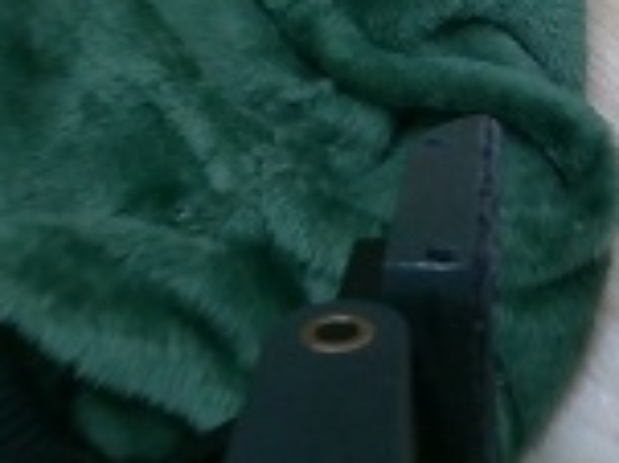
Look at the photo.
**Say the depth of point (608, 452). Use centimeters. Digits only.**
14

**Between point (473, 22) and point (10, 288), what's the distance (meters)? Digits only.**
0.09

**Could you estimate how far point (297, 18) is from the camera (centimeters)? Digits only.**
17

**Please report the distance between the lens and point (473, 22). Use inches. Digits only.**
6

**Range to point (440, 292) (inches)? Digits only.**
3

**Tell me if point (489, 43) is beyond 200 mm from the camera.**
Nope.

